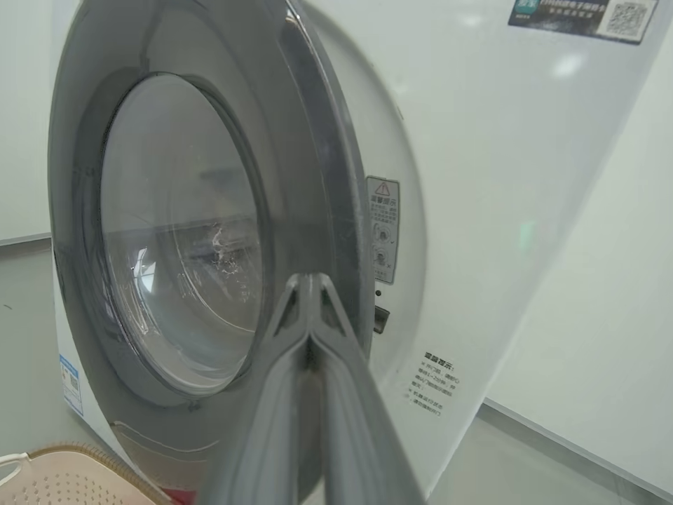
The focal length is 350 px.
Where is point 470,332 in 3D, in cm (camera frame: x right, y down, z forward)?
(9.2, 5.6, 24.5)

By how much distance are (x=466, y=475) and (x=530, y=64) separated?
752 millimetres

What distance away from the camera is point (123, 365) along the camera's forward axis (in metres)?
0.253

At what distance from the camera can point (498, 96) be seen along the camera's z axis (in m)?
0.211

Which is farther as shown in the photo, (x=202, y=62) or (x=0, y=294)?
(x=0, y=294)

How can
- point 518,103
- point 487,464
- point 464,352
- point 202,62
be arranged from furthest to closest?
point 487,464, point 464,352, point 518,103, point 202,62

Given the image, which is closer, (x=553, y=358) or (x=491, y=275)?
(x=491, y=275)

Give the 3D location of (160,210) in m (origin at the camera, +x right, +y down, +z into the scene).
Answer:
(-0.130, -0.031, 0.242)

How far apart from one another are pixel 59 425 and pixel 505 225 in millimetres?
763

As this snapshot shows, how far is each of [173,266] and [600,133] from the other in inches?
11.37

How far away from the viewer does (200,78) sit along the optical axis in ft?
0.524

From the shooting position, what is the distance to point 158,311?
26.0 cm

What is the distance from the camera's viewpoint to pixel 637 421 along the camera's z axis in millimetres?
745

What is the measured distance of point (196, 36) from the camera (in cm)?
15.7

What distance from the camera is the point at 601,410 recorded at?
0.762 metres

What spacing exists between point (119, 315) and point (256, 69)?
0.222 m

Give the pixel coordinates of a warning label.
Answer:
(382,227)

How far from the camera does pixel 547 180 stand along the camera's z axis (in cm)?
21.4
